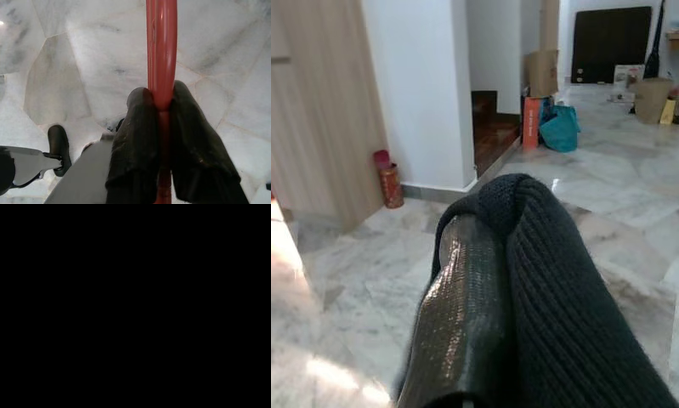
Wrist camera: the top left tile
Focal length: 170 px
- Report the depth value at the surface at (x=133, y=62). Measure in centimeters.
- 61.8 centimeters
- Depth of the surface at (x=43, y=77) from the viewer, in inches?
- 24.6 inches
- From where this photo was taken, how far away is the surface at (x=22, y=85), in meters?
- 0.625 meters
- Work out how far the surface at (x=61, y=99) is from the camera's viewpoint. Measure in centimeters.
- 62.6 centimeters
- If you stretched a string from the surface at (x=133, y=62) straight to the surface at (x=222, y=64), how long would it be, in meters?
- 0.323 meters
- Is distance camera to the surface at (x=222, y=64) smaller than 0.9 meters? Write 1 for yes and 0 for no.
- 1
